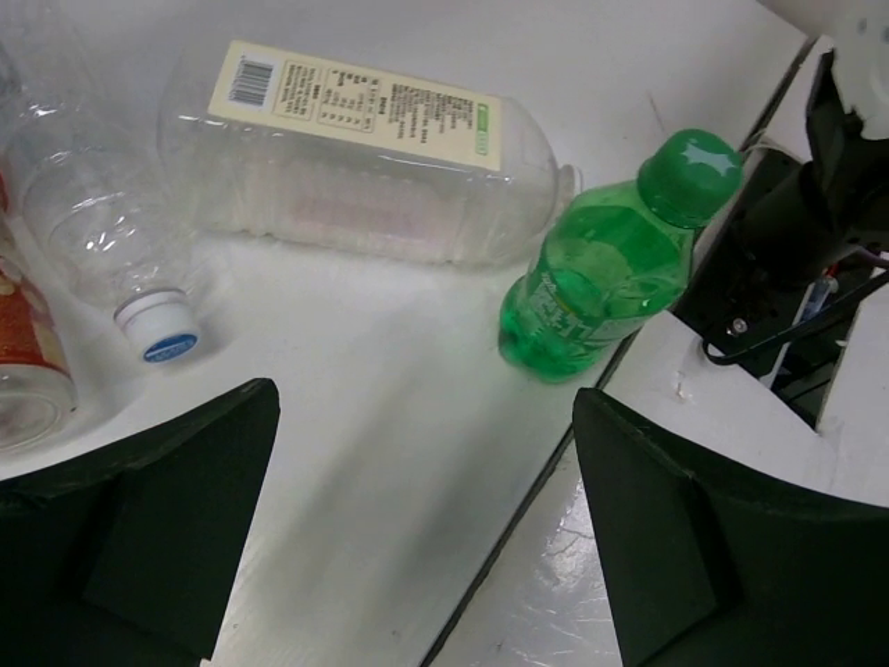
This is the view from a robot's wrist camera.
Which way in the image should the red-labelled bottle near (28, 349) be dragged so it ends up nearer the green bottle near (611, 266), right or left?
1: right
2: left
1
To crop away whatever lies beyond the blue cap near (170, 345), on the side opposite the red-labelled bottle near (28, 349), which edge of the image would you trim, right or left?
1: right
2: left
1
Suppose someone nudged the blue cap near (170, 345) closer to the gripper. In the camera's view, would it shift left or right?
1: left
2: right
2
